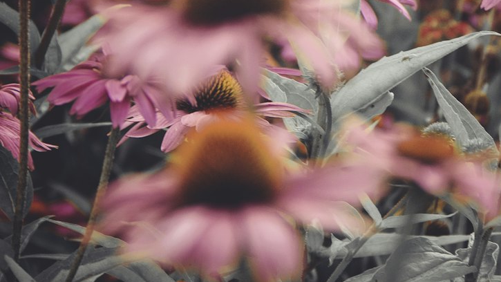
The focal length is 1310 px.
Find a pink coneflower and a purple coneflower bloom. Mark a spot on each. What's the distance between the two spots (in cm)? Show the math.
Pink coneflower: pixel (233, 16), depth ≈ 43.5 cm
Purple coneflower bloom: pixel (233, 202), depth ≈ 40.8 cm
Offset in the image plane ≈ 5.8 cm
Depth offset = 43.5 − 40.8 = 2.7 cm
Distance = √(offset in the image plane² + depth offset²) = √(5.8² + 2.7²) = 6.4 cm
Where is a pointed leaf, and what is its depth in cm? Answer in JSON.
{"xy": [396, 72], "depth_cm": 54.2}
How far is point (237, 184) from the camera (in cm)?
40.8
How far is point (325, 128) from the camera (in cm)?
54.8
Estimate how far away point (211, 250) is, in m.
0.381
